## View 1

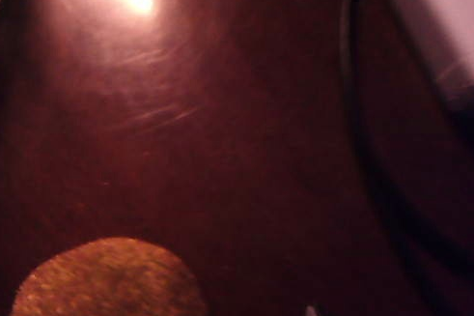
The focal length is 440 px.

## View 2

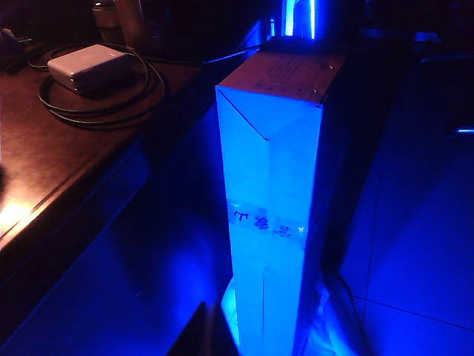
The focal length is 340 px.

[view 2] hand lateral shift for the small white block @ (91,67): 0.182 m left
